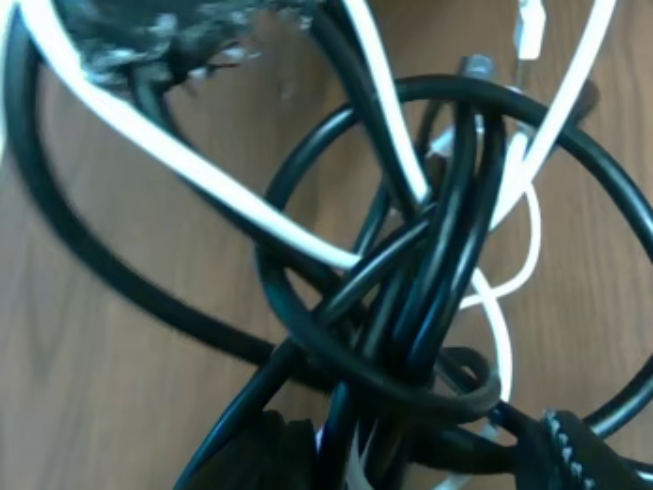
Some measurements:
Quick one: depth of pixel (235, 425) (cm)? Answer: 9.0 centimeters from the camera.
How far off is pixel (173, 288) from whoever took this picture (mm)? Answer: Approximately 412 millimeters.
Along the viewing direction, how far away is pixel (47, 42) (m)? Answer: Pixel (47, 42) sits about 0.078 meters away.
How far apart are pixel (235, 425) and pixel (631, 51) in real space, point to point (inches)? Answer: Approximately 11.3 inches.
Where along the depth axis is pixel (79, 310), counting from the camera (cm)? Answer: Pixel (79, 310) sits about 45.4 centimeters away.
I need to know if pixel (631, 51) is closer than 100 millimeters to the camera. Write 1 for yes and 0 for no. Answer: 0
